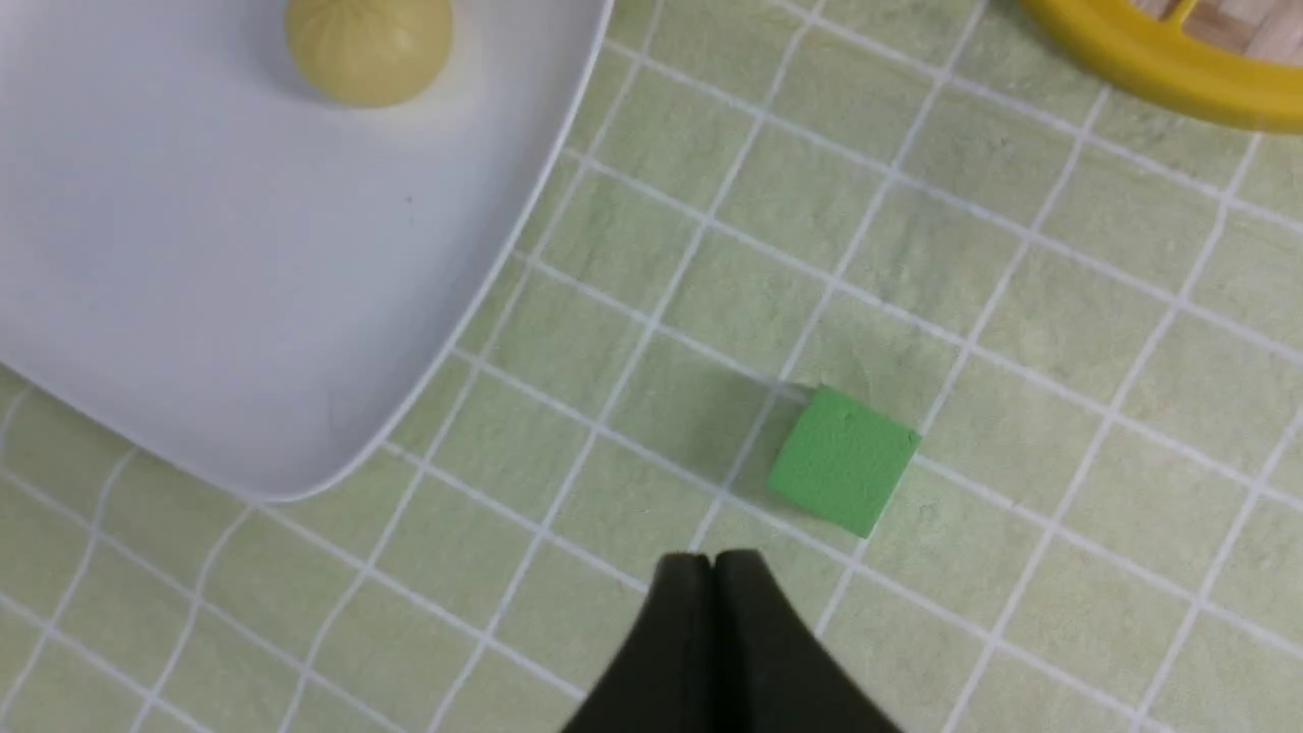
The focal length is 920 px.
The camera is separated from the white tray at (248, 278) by 34 centimeters.
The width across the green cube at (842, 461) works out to 3 centimeters.
